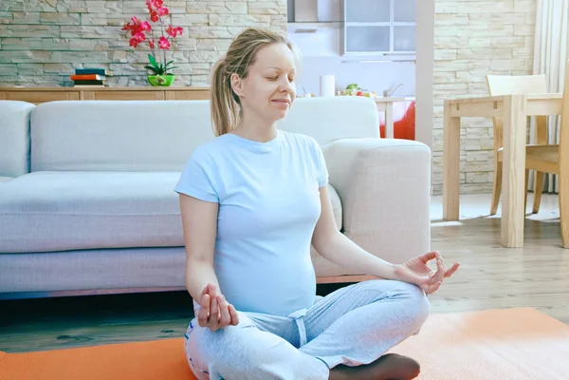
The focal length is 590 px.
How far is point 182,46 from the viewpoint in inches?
173

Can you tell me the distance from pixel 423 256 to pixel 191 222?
0.43 meters

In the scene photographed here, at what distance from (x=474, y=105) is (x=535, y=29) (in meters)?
2.01

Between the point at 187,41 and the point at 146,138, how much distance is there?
2.34 metres

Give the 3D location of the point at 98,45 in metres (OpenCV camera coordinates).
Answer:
(-1.37, -1.06, 4.34)

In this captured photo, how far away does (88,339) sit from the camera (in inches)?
61.2

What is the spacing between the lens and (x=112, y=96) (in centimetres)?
413

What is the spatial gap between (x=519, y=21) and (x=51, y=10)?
353 cm

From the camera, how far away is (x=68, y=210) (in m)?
1.62

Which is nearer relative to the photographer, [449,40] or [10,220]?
[10,220]

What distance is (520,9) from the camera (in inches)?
181

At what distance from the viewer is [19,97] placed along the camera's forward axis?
404 centimetres

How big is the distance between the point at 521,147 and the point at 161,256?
1753 mm

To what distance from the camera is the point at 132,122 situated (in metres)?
2.28

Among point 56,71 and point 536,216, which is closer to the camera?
point 536,216

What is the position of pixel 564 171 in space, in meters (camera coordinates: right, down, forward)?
(1.26, -0.08, 2.66)

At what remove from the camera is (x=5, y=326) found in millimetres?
1685

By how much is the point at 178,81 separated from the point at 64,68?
0.83 m

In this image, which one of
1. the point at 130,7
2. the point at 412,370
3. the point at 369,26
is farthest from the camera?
the point at 369,26

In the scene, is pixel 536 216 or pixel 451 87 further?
pixel 451 87

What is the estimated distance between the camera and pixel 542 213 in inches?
140

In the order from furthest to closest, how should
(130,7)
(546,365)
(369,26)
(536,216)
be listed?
(369,26)
(130,7)
(536,216)
(546,365)

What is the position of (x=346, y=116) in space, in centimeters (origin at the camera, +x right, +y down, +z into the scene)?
(24, -29, 232)
